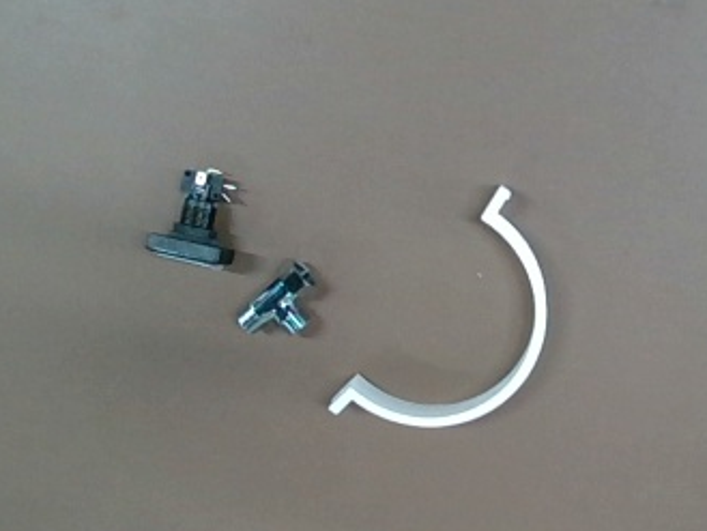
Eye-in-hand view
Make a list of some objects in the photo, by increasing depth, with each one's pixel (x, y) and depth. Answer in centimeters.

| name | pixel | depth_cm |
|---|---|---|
| small metal pipe fitting | [278, 304] | 56.9 |
| white curved plastic piece | [359, 390] | 57.9 |

